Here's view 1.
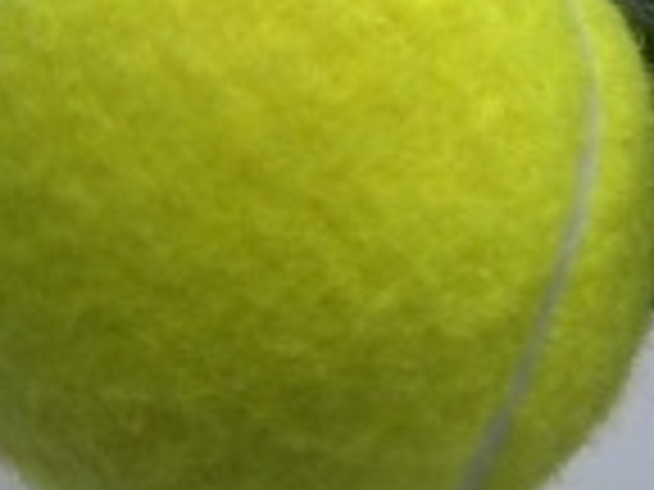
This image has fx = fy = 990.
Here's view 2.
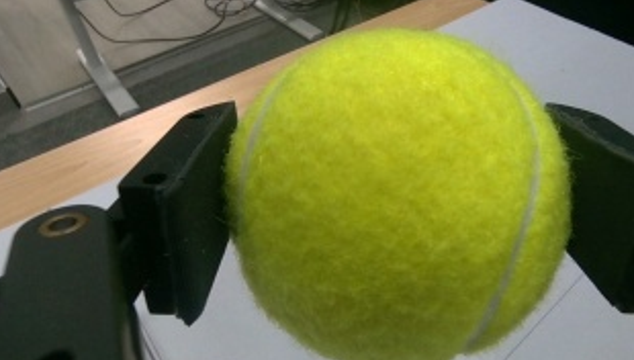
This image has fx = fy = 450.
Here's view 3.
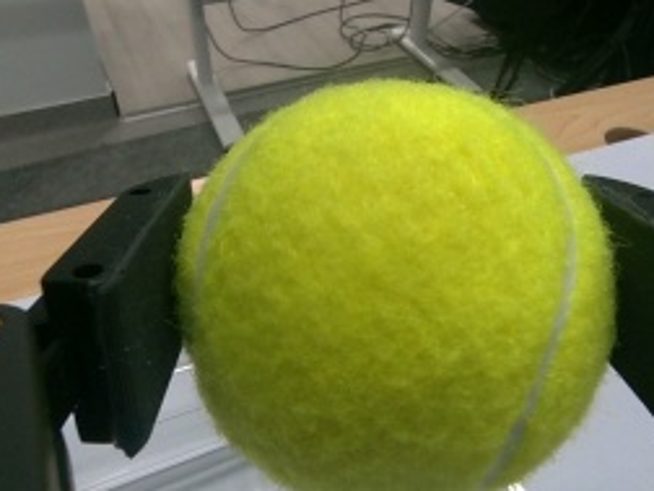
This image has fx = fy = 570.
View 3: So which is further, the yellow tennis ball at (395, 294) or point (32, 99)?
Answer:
Point (32, 99).
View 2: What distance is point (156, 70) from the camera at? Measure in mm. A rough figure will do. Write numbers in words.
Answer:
One thousand eight hundred fifty-seven millimetres.
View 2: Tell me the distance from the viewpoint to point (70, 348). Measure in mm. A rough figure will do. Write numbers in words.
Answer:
Fifty-four millimetres.
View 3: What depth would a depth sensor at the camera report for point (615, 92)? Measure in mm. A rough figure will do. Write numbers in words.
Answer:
Five hundred fifty-four millimetres.
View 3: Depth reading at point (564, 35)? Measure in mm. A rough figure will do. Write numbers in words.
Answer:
One thousand eight hundred eight millimetres.
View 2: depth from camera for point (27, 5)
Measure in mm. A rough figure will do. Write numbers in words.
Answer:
Two thousand three hundred eighty-nine millimetres.
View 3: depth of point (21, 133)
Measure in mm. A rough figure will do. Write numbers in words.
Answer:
One thousand seven hundred fifty-one millimetres.
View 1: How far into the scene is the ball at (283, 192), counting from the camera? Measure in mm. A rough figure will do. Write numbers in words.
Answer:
Sixty millimetres.
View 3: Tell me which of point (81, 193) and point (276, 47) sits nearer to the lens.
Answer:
Point (81, 193).
